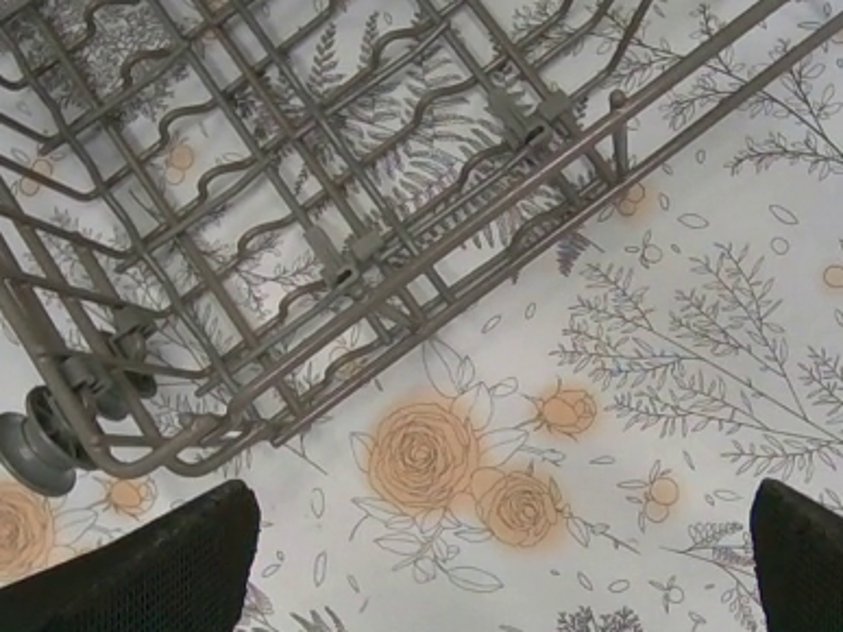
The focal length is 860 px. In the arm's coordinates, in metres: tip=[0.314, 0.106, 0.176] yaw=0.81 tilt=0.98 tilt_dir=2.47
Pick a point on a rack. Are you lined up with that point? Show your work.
Rack: pixel (238, 118)
Where the gripper would land, going straight down: (562, 485)
Gap right in the picture ≈ -0.120 m
Gap up in the picture ≈ 0.137 m
Picture right, in the arm's axes = (cos(yaw), sin(yaw)) = (cos(0.81), sin(0.81)) = (0.689, 0.724)
Picture up, in the arm's axes = (-sin(yaw), cos(yaw)) = (-0.724, 0.689)
Move = gap right * picture right + gap up * picture up = -0.120 * (0.689, 0.724) + 0.137 * (-0.724, 0.689) = (-0.182, 0.008) m
Goal = tip + move = (0.314, 0.106) + (-0.182, 0.008) = (0.132, 0.114) m
Length of the move = sqrt((-0.182)^2 + 0.008^2) = 0.182 m
Lined up (within 0.02 m)? 0.182 >= 0.02, so no
